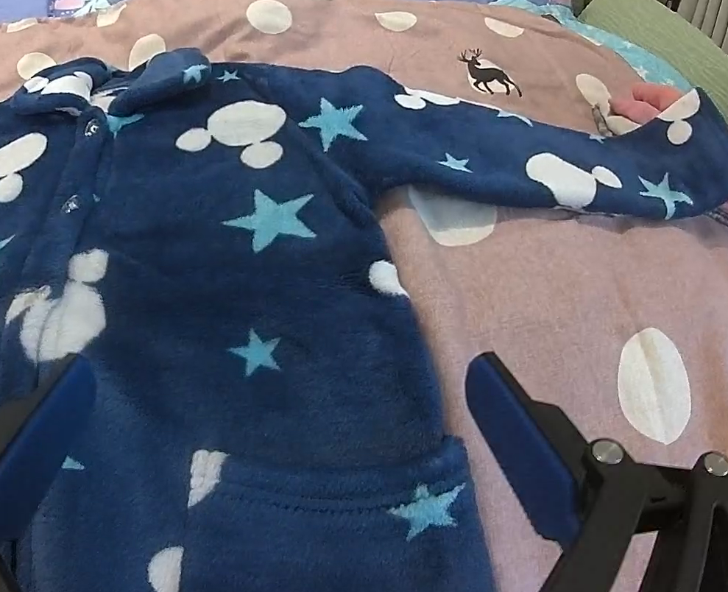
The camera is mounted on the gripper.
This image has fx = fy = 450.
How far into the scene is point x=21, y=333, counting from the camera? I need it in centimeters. about 17.6 centimeters
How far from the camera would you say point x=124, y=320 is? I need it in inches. about 8.1 inches
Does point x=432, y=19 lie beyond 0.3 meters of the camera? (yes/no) yes
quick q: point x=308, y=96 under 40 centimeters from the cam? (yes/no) yes
